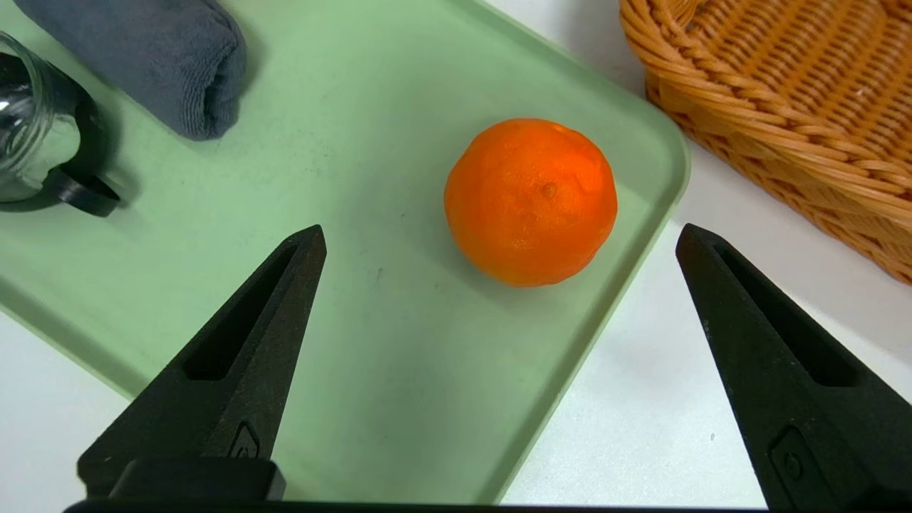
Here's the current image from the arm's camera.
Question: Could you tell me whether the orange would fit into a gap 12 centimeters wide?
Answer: yes

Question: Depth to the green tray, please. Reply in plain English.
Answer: Around 23.1 centimeters.

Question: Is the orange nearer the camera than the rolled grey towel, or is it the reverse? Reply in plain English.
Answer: The orange is closest.

